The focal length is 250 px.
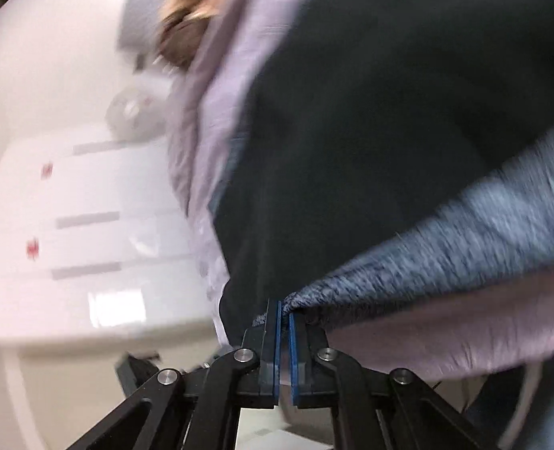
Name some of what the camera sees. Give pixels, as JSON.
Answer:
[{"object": "dark pants", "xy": [368, 131]}]

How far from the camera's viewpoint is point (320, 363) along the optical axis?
0.07 metres

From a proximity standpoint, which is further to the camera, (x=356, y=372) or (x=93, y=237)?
(x=93, y=237)

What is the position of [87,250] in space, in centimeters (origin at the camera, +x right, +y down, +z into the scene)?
(-121.7, 13.6, 123.8)

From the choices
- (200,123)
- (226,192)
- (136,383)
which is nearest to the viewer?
(136,383)

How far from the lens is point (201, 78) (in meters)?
0.47

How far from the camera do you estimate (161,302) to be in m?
1.35

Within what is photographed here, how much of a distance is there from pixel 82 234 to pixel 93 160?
2.060ft

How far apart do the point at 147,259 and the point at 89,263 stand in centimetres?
40.8

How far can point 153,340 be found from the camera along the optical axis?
134.0cm

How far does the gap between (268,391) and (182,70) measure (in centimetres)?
67.8

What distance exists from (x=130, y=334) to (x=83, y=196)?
100.7cm

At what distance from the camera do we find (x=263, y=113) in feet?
0.88

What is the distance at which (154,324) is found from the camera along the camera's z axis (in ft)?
4.18

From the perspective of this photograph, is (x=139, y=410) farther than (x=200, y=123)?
No

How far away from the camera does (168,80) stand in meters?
1.67

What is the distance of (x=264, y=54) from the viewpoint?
280 millimetres

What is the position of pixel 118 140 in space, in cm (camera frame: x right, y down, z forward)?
(-130.6, -72.3, 166.0)
